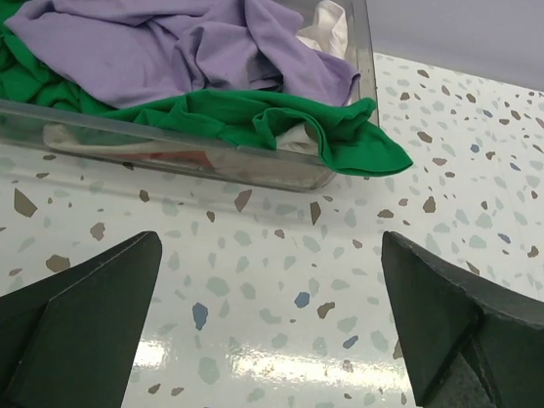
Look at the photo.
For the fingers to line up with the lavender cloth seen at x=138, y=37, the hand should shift 0.141 m to the left.
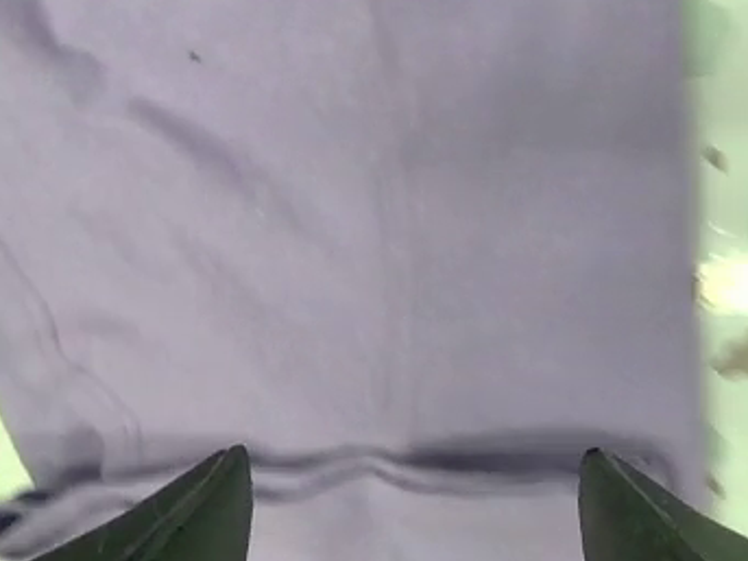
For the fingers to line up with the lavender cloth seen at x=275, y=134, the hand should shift 0.037 m to the left.
